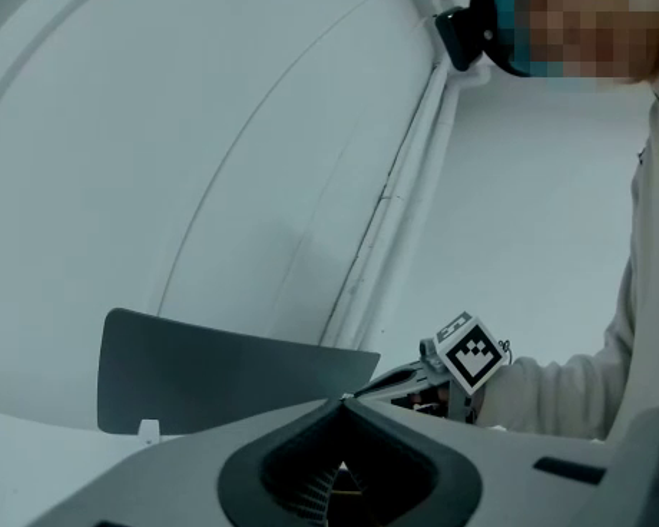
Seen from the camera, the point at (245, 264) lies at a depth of 50.2cm.
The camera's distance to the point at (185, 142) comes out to 36.3cm.
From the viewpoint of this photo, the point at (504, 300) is 76.0cm away.
